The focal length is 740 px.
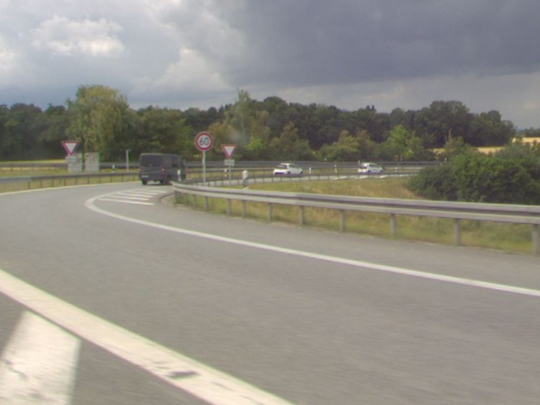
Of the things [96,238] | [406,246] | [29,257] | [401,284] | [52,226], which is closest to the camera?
[401,284]

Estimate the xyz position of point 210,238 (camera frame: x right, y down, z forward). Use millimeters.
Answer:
(-1151, 687, 15631)

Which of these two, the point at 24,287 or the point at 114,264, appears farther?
the point at 114,264

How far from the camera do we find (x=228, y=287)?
9.10 meters

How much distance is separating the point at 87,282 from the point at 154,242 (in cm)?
524

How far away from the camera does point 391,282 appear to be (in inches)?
366

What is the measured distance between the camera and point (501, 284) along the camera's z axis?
889 centimetres

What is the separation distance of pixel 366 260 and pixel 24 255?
17.7ft

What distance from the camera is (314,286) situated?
9.15m

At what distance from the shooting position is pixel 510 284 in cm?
885

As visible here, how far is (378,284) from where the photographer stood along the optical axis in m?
9.13

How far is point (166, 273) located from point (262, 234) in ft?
19.9

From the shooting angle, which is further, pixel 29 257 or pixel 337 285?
pixel 29 257

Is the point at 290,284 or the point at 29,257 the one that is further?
the point at 29,257

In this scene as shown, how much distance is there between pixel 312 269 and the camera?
10642mm

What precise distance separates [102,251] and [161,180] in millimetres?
44264

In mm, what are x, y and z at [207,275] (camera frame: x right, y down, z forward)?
(-790, 928, 10269)

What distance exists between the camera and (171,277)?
397 inches

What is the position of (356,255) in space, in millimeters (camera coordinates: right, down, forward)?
(1466, 854, 12219)

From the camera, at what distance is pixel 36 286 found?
9448 mm

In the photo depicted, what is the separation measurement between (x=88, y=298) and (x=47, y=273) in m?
2.20

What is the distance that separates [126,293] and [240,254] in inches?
158

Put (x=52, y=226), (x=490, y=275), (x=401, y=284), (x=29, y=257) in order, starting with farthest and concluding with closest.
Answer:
(x=52, y=226) → (x=29, y=257) → (x=490, y=275) → (x=401, y=284)
